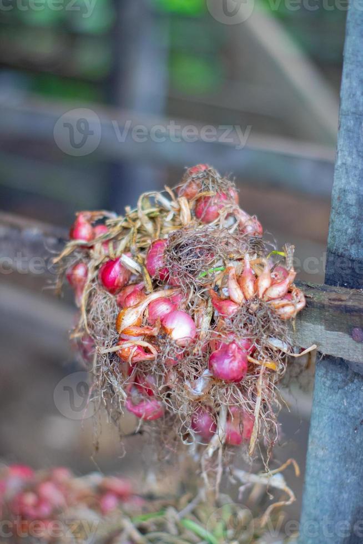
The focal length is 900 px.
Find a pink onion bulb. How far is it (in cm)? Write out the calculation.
Position in the image: (157, 260)
Edge pixels: (156, 240), (157, 278)
Size in the image = √((157 - 156)² + (278 - 240)²) = 38 px
Physical size ≈ 3.3 cm
Depth = focal length × physical size / size in the image = 900 × 3.3 / 38 = 78.2 cm
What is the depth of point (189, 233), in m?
0.76
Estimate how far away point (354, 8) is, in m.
0.74
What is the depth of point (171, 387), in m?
0.75
